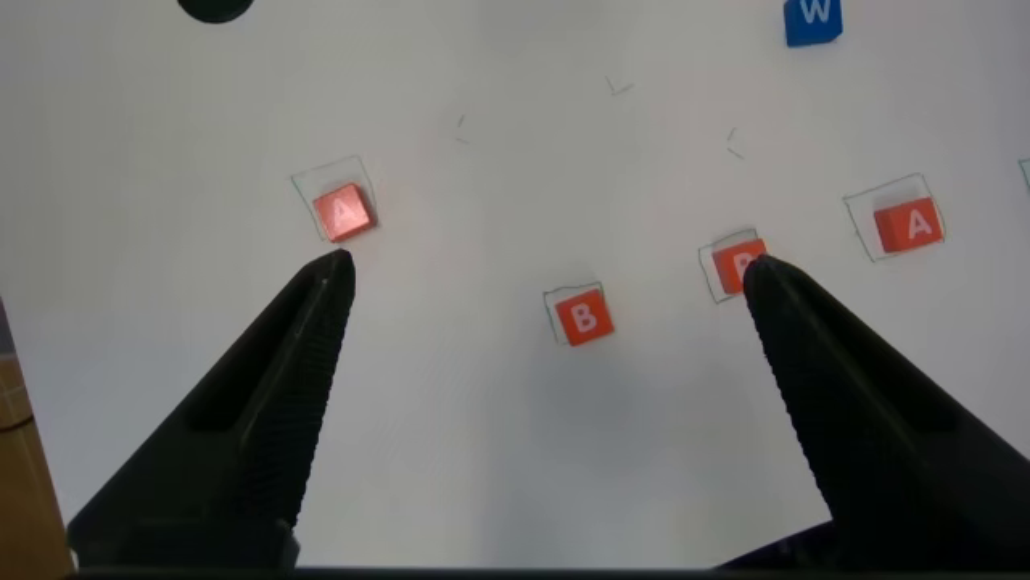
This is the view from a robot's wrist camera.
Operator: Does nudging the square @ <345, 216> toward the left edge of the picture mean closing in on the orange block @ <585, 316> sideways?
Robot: No.
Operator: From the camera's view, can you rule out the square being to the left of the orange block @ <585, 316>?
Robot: No.
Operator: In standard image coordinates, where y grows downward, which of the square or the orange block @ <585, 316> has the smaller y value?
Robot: The square.
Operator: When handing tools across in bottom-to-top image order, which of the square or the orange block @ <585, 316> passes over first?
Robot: The orange block.
